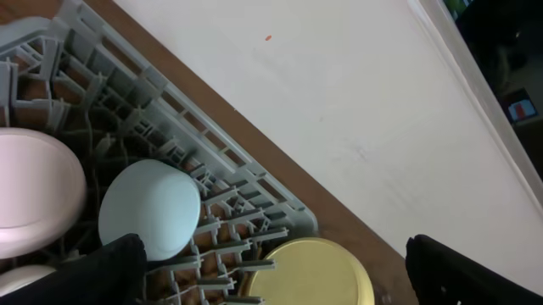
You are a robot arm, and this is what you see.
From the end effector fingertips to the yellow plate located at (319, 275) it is 324 mm.
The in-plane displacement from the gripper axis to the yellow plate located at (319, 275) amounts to 64 mm right and 249 mm down.
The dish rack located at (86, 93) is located 363 mm from the end effector's fingertips.
